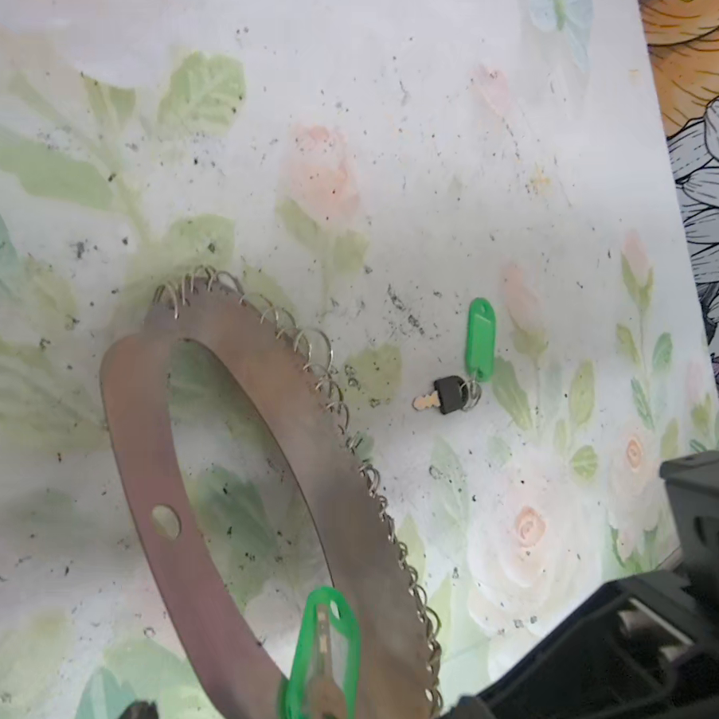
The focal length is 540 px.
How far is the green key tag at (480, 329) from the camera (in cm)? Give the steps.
True size: about 4.8 cm
Opposite edges: (480, 298), (480, 380)
Size in the image = 380 - 298 = 82 px
Depth = focal length * true size / size in the image = 540 * 4.8 / 82 = 31.6 cm
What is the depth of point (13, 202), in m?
0.181
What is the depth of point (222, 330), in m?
0.215
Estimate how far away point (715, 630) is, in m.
0.114
